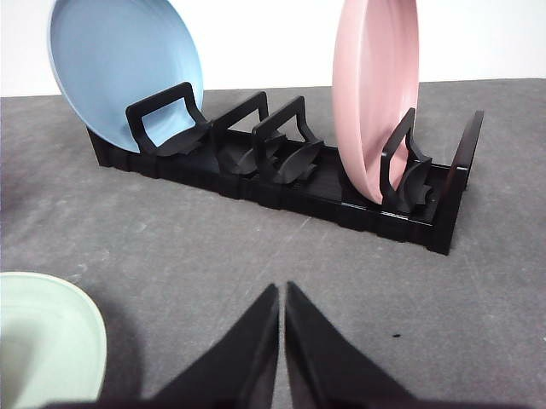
the pink plate at (375,85) z distance from camera: 364 mm
the blue plate at (129,69) depth value: 457 mm
front-most of the black dish rack at (291,179), pixel (444,368): pixel (444,368)
estimated depth of pixel (15,196): 421 mm
d(the black dish rack at (291,179), pixel (15,196)): 301 mm
distance camera to pixel (120,46): 446 mm
sensor-to-pixel (180,173) distance: 421 mm
